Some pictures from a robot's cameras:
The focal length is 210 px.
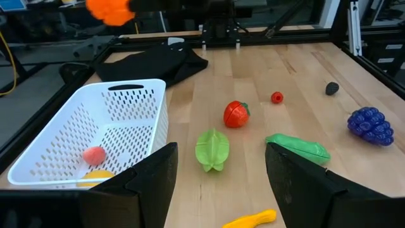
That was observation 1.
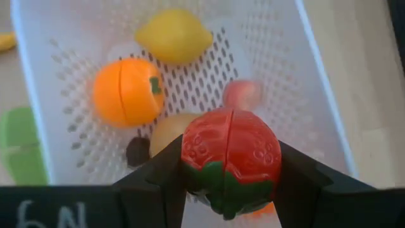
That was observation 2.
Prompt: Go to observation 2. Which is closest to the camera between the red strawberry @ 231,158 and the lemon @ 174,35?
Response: the red strawberry

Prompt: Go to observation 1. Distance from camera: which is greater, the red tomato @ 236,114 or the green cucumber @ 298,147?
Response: the red tomato

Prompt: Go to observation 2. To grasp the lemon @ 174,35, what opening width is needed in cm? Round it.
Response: ~4 cm

